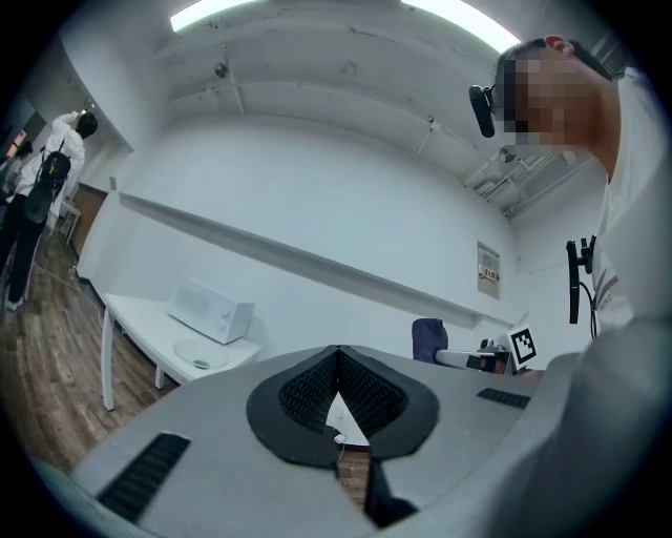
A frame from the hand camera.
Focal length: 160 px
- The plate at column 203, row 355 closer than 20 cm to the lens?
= no
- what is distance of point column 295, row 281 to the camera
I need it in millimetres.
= 1210
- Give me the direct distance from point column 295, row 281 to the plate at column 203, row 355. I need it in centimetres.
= 79.5
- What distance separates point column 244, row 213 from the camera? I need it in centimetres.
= 112.5
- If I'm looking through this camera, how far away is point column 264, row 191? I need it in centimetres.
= 119.5
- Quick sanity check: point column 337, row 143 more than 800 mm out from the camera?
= yes
